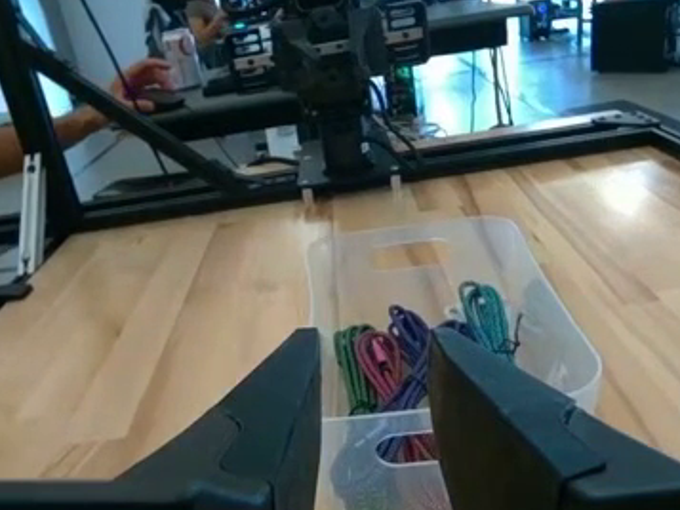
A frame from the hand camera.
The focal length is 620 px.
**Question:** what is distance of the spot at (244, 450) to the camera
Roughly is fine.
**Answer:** 63 mm

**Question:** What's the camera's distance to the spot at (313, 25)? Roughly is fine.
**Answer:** 556 mm

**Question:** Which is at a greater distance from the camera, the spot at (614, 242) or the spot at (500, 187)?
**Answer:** the spot at (500, 187)

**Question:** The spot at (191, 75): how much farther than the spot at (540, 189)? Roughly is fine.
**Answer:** 604 mm

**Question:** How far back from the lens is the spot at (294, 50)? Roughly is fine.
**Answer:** 542 mm

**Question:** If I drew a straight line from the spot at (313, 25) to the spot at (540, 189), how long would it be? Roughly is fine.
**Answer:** 297 mm

